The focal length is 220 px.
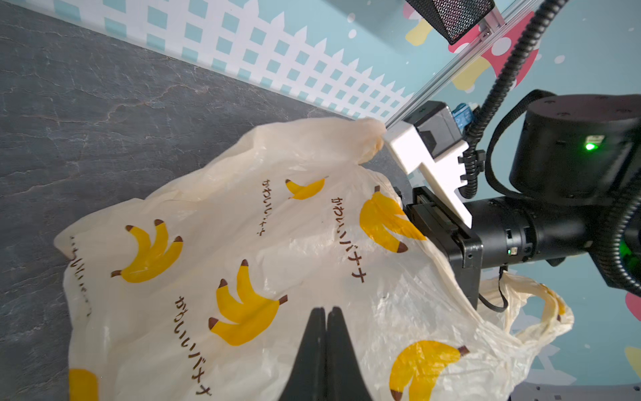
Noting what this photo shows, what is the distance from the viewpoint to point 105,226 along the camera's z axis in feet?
0.812

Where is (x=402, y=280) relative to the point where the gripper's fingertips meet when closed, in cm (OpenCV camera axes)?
(5.3, 0.4, 5.8)

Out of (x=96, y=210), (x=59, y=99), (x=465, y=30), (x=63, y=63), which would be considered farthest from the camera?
(x=465, y=30)

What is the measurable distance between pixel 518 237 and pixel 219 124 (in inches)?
18.89

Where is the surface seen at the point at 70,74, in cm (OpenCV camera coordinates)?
(-37.7, -16.6, 33.2)

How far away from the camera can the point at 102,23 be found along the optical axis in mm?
409

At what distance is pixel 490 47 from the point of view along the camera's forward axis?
0.683 meters

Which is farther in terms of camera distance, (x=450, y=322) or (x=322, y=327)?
(x=450, y=322)

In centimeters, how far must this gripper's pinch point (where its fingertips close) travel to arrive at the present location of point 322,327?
1.4

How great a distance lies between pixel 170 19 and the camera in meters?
0.433

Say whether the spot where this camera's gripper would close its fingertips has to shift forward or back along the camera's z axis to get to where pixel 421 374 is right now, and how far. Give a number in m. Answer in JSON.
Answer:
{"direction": "forward", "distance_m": 0.036}

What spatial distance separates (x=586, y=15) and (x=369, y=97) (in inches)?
21.23

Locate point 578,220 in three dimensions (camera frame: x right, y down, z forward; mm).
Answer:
(196, 19, 172)

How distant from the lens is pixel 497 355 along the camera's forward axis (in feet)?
0.436

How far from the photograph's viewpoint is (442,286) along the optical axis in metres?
0.143

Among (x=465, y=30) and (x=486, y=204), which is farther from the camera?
(x=465, y=30)

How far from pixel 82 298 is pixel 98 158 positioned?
18.5cm

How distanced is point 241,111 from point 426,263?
478mm

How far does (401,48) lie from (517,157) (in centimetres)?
60.3

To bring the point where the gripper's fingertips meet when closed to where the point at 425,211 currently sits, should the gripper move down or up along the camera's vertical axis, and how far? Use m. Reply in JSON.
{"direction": "up", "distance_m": 0.036}

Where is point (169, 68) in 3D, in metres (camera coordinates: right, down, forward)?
(-0.302, -0.228, 0.436)

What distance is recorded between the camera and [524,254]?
18.1cm

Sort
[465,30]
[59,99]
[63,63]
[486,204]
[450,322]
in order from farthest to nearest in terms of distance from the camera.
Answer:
1. [465,30]
2. [63,63]
3. [59,99]
4. [486,204]
5. [450,322]

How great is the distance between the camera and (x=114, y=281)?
22.1 cm

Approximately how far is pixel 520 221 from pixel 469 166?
58 mm

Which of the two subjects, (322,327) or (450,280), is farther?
(450,280)

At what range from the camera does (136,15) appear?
0.414 metres
